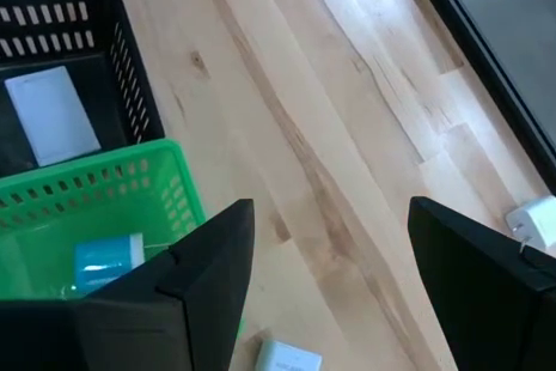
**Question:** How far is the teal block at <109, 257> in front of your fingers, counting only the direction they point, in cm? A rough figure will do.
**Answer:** 8 centimeters

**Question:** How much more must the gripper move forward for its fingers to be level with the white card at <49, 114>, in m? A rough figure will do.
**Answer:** 0.14 meters

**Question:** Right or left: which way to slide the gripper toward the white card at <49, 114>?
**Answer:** left

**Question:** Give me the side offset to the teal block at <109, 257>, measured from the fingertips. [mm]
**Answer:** 116 millimeters left

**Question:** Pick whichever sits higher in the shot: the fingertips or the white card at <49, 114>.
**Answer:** the white card at <49, 114>

